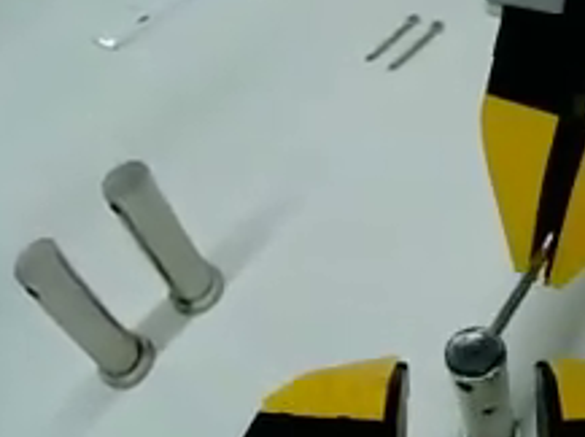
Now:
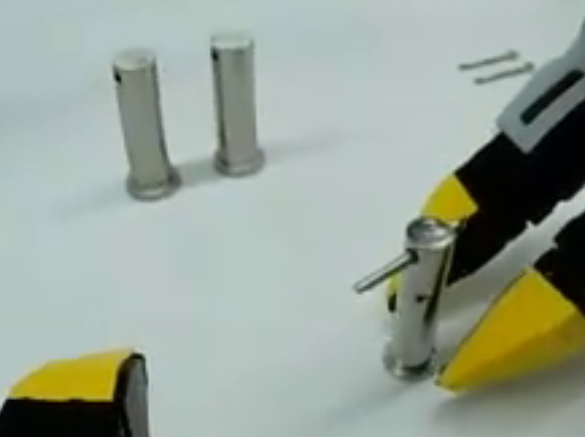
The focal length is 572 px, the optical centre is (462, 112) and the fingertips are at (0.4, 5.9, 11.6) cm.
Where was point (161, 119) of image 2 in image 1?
[93, 295]
